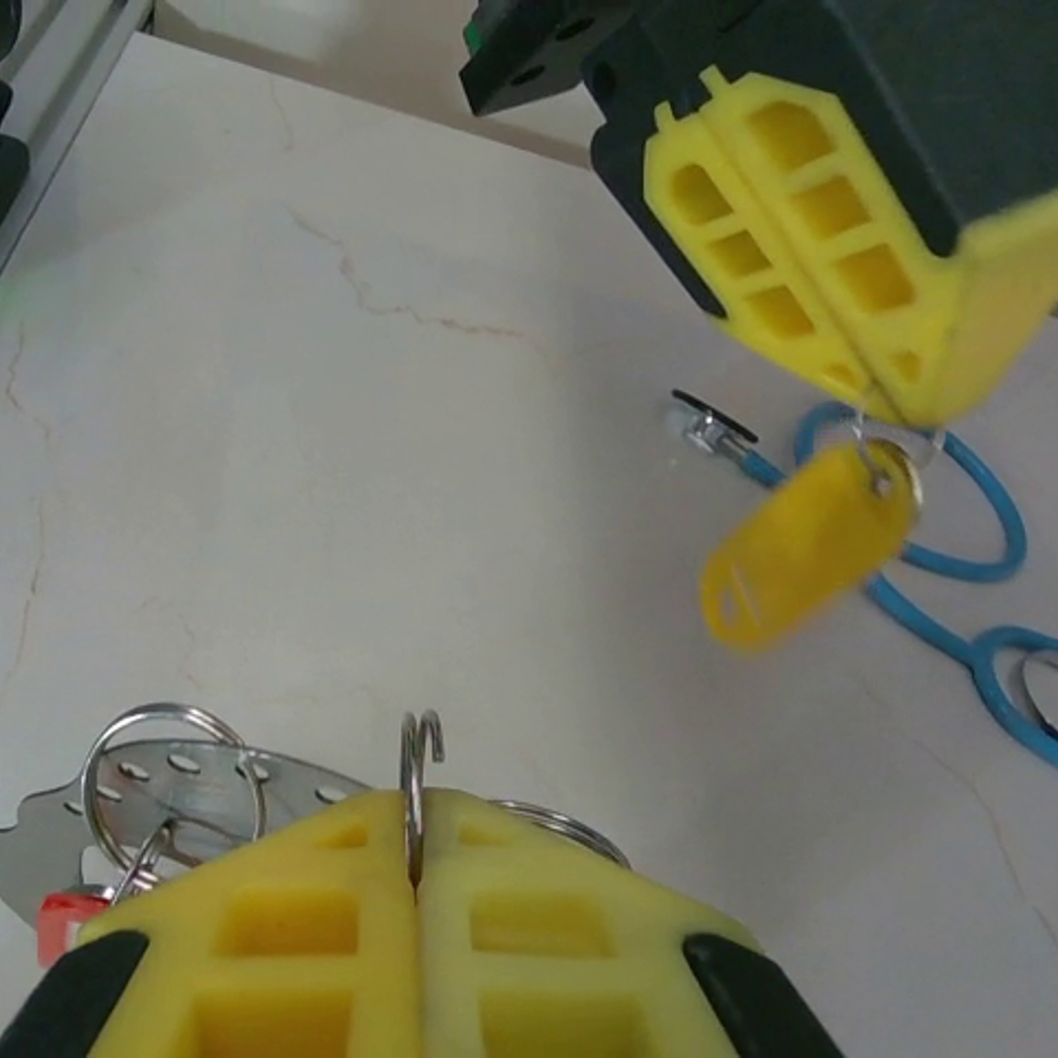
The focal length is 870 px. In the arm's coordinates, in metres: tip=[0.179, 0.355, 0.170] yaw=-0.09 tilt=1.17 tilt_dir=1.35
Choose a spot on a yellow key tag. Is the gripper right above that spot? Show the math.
Yellow key tag: at (799, 558)
Spot straight below the gripper: (214, 1051)
Error right in the image ≈ 0.068 m
Error up in the image ≈ 0.055 m
Image right, in the arm's axes = (cos(yaw), sin(yaw)) = (cos(-0.09), sin(-0.09)) = (0.996, -0.090)
Image up, in the arm's axes = (-sin(yaw), cos(yaw)) = (0.090, 0.996)
Move = error right * image right + error up * image up = 0.068 * (0.996, -0.090) + 0.055 * (0.090, 0.996) = (0.073, 0.049) m
Goal = tip + move = (0.179, 0.355) + (0.073, 0.049) = (0.252, 0.404) m
Distance to move = sqrt(0.073^2 + 0.049^2) = 0.088 m
Lined up (within 0.02 m)? 0.088 >= 0.02, so no
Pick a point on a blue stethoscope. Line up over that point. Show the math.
Blue stethoscope: at (973, 571)
Spot straight below the gripper: (214, 1051)
Error right in the image ≈ 0.327 m
Error up in the image ≈ 0.213 m
Image right, in the arm's axes = (cos(yaw), sin(yaw)) = (cos(-0.09), sin(-0.09)) = (0.996, -0.090)
Image up, in the arm's axes = (-sin(yaw), cos(yaw)) = (0.090, 0.996)
Move = error right * image right + error up * image up = 0.327 * (0.996, -0.090) + 0.213 * (0.090, 0.996) = (0.345, 0.183) m
Goal = tip + move = (0.179, 0.355) + (0.345, 0.183) = (0.524, 0.538) m
Distance to move = sqrt(0.345^2 + 0.183^2) = 0.391 m
Lined up to begin with (within 0.02 m)? 0.391 >= 0.02, so no
